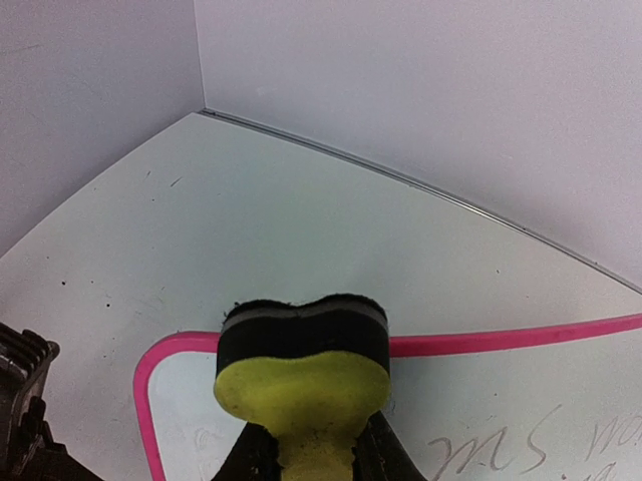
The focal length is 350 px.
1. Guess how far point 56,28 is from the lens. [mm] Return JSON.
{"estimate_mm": 340}
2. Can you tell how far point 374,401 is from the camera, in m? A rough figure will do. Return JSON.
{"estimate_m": 0.07}
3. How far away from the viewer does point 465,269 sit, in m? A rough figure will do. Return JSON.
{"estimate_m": 0.42}
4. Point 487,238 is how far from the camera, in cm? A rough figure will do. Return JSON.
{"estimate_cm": 45}
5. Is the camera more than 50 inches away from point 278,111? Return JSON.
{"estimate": false}
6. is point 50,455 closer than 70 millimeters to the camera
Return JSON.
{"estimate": false}
